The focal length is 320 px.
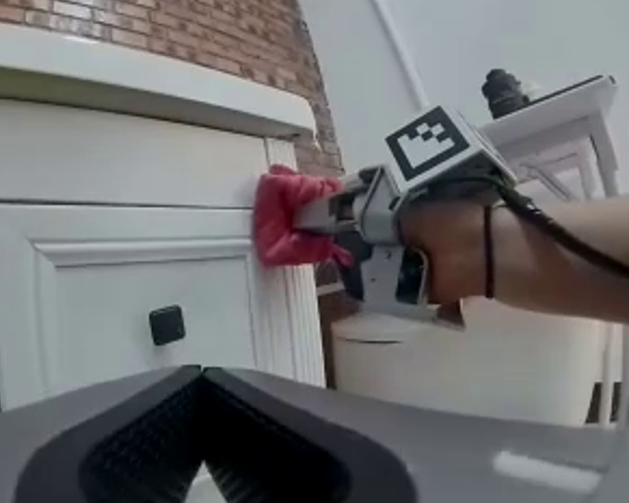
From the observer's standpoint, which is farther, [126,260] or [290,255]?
[290,255]

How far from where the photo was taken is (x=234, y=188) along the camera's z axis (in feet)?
1.12

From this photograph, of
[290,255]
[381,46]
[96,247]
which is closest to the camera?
[96,247]

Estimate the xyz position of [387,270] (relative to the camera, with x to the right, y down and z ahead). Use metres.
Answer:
(0.057, 0.015, 0.267)

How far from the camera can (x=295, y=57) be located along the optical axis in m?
1.29

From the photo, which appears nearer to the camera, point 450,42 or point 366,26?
point 450,42

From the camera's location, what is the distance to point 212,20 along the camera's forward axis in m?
0.97

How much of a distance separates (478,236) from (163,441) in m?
0.23

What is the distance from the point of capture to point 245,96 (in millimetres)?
327

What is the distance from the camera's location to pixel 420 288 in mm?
257

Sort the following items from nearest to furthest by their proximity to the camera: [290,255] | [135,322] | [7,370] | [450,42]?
[7,370] → [135,322] → [290,255] → [450,42]

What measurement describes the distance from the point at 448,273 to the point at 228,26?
3.968 feet

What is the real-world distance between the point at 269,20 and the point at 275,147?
118.0 centimetres

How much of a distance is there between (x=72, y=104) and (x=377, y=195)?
10.67 inches

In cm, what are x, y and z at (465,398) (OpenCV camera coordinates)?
(30.4, 28.2, 64.3)

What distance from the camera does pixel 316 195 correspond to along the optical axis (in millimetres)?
336

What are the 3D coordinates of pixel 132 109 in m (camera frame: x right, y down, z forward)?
(-0.161, -0.133, 0.249)

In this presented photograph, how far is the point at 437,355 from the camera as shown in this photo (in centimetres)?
66.4

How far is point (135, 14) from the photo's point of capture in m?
0.73

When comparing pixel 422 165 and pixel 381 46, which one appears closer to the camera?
pixel 422 165

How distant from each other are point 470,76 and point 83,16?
4.189 feet

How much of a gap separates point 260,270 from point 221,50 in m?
0.98

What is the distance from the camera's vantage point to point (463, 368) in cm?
64.0
